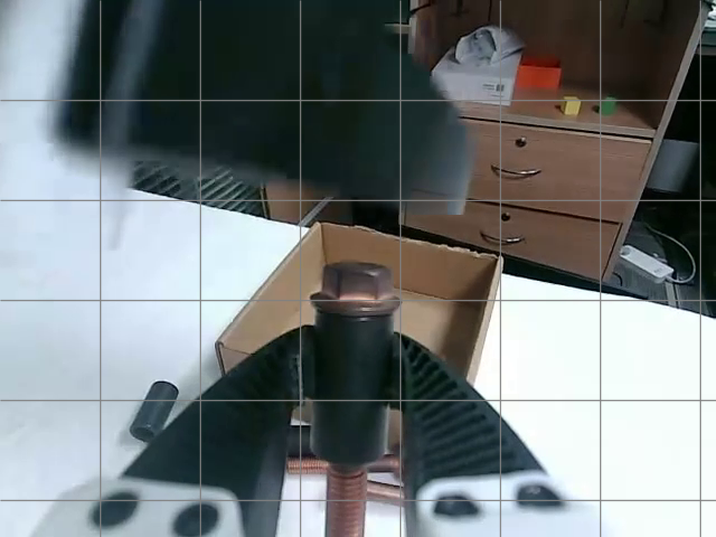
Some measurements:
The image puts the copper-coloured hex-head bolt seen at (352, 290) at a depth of 4.8 inches.
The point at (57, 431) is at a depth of 12.3 inches.
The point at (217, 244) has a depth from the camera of 19.7 inches.
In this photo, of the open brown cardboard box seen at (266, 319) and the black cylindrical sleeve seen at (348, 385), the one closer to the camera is the black cylindrical sleeve.
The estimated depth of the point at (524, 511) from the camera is 2.9 inches.
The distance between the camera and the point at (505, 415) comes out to 13.1 inches.
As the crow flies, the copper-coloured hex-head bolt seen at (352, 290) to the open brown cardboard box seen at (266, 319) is 10.6 inches.
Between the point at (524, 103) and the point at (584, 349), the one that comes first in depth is the point at (584, 349).
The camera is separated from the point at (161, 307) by 16.5 inches.
